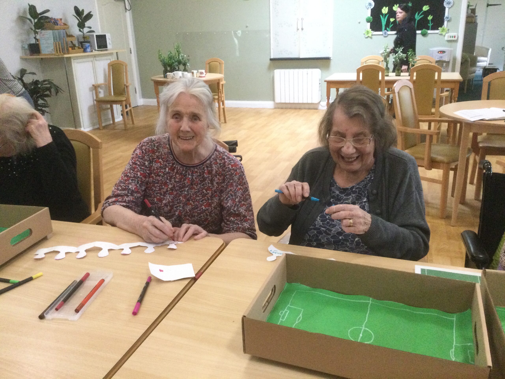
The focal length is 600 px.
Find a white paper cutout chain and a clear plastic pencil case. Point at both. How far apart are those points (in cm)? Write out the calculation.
White paper cutout chain: at (103, 248), depth: about 158.9 cm
Clear plastic pencil case: at (79, 296), depth: about 139.2 cm
Difference across the image: about 9.2 cm
Depth difference = 158.9 - 139.2 = 19.7 cm
Total distance = sqrt(difference across the image^2 + depth difference^2) = sqrt(9.2^2 + 19.7^2) = 21.7 cm
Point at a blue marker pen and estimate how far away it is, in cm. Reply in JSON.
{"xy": [309, 198], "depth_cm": 168.7}
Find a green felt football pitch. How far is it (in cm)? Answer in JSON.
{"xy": [375, 321], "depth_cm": 125.5}
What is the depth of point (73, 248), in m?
1.59
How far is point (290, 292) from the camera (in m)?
1.34
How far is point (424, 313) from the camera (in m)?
1.26
